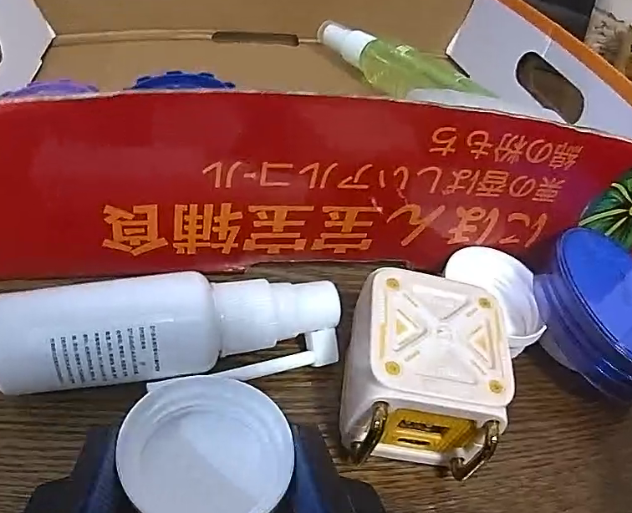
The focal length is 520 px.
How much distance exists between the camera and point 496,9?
31.2cm

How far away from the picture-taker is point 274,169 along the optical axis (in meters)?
0.14

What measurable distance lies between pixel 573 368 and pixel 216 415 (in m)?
0.12

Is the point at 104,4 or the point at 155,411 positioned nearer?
the point at 155,411

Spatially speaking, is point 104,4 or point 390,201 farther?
point 104,4

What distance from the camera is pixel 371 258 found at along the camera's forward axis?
17.6 cm

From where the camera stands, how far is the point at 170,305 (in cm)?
12.5

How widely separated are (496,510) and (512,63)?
0.27 m

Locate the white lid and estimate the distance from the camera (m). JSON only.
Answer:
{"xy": [201, 463], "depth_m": 0.103}

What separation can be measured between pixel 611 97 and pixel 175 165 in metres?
0.22

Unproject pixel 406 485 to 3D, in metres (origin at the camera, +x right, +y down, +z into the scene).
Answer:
(0.027, 0.060, 0.128)

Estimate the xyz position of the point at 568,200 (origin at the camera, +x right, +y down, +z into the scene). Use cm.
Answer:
(9.3, -2.1, 17.2)

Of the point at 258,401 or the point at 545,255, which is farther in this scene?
the point at 545,255

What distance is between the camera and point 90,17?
290 millimetres

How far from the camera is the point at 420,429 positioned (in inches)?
4.79

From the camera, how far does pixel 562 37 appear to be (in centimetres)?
25.9

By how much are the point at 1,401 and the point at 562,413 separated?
176 millimetres

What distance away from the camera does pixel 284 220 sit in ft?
0.51
